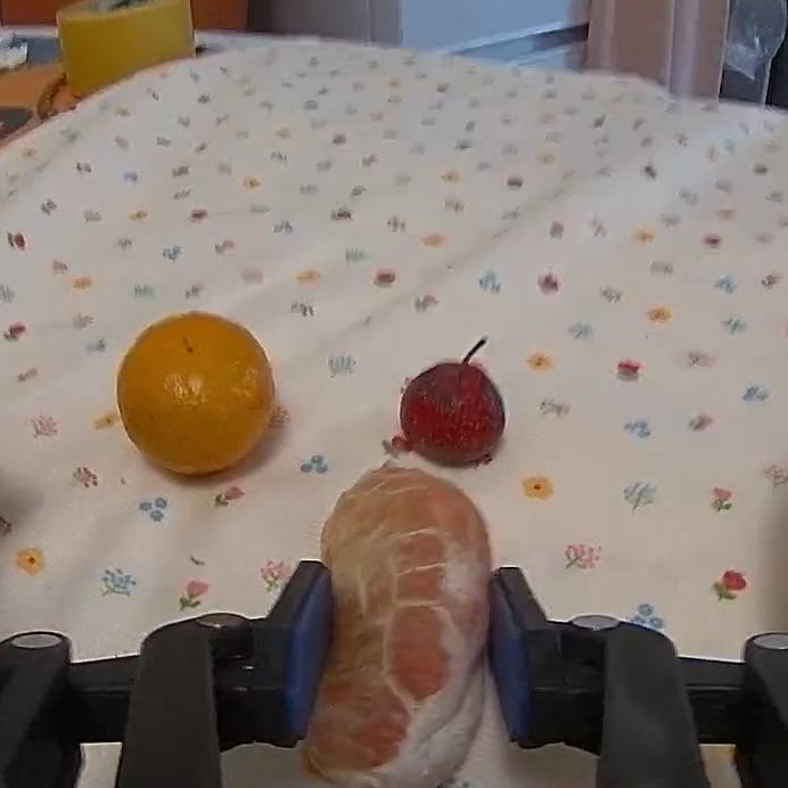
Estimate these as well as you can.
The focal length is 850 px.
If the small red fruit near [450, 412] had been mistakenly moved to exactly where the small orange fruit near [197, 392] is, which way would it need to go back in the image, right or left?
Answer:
right
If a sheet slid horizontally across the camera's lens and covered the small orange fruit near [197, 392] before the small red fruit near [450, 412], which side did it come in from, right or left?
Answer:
left
